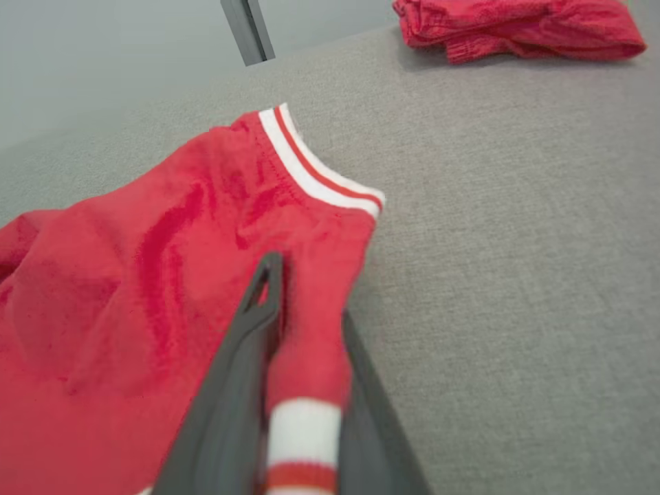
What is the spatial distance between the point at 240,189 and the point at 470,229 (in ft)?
0.38

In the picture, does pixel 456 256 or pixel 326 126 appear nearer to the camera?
pixel 456 256

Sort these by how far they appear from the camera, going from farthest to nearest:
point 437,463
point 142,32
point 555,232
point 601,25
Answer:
point 142,32
point 601,25
point 555,232
point 437,463

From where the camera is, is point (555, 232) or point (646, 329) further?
point (555, 232)

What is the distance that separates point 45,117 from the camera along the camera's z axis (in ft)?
2.24

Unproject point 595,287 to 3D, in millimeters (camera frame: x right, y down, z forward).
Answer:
(112, 17, 151)

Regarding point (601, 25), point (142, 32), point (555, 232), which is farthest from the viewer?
point (142, 32)

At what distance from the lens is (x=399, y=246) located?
0.18 m

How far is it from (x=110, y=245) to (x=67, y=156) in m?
0.27

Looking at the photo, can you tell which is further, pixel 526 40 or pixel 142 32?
pixel 142 32

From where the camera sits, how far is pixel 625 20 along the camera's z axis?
0.22 metres

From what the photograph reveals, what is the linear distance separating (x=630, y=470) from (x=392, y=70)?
287 mm

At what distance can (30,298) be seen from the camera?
0.15 m

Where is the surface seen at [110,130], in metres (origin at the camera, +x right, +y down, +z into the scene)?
(-0.243, -0.130, 0.344)

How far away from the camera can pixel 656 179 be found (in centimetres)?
17.7

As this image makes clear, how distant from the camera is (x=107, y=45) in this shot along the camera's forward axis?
0.58 meters

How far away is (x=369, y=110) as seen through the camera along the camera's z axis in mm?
255

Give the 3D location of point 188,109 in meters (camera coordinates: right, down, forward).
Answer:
(-0.144, -0.141, 0.327)

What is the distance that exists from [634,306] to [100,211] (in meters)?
0.24

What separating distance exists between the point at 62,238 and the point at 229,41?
1.955 feet

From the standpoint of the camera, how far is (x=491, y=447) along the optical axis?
0.412 ft

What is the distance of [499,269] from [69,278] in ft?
0.66

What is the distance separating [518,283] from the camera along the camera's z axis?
0.16 meters
